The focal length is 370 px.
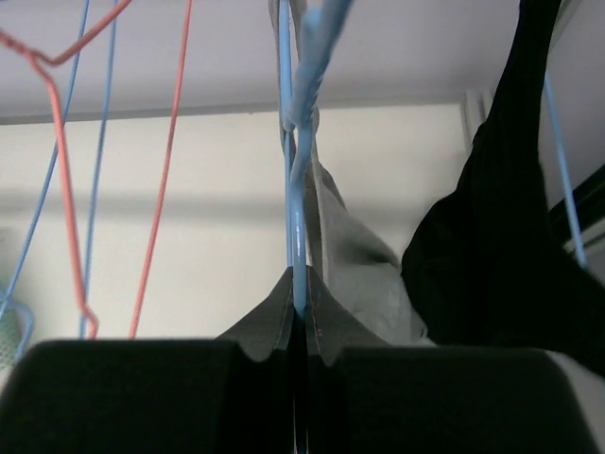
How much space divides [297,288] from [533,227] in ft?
0.775

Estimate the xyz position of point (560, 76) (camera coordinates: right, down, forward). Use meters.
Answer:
(0.345, -0.209, 0.492)

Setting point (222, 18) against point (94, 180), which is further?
point (94, 180)

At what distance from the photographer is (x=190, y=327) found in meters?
0.554

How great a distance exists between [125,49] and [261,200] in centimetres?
33.7

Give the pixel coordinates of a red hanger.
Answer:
[166, 161]

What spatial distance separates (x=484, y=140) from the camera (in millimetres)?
395

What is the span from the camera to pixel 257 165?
0.645m

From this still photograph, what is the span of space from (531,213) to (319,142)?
42.1cm

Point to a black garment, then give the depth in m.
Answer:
[492, 218], 0.373 m

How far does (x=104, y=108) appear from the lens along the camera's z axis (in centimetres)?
71.8

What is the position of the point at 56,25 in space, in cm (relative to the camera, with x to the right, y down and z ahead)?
(-38.7, -32.3, 57.1)

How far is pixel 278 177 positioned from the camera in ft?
2.066

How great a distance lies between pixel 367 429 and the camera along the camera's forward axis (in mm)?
29

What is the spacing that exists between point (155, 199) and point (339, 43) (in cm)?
40.4

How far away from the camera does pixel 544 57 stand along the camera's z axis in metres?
0.260

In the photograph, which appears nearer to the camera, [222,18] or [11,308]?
[222,18]

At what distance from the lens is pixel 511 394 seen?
0.101 ft

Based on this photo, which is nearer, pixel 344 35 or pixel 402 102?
pixel 344 35

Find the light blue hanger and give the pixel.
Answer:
(296, 218)
